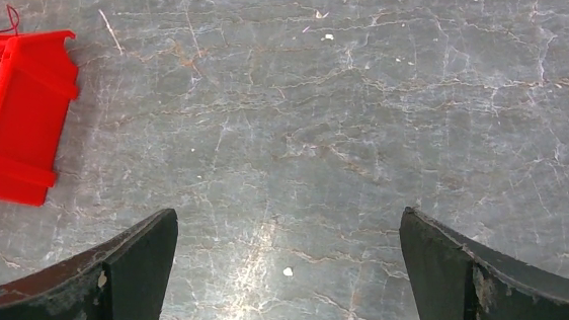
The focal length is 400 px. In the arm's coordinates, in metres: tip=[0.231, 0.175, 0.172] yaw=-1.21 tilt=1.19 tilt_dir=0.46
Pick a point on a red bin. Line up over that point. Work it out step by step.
Red bin: pixel (32, 72)
Spot straight below the gripper: (341, 256)
Gap right in the picture ≈ -0.254 m
Gap up in the picture ≈ 0.161 m
Picture right, in the arm's axes = (cos(yaw), sin(yaw)) = (cos(-1.21), sin(-1.21)) = (0.353, -0.936)
Picture up, in the arm's axes = (-sin(yaw), cos(yaw)) = (0.936, 0.353)
Move = gap right × picture right + gap up × picture up = -0.254 × (0.353, -0.936) + 0.161 × (0.936, 0.353) = (0.061, 0.295) m
New position = tip + move = (0.231, 0.175) + (0.061, 0.295) = (0.292, 0.470) m
Length of the move = √(0.061² + 0.295²) = 0.301 m
Lined up to begin with (within 0.02 m)? 0.301 ≥ 0.02, so no
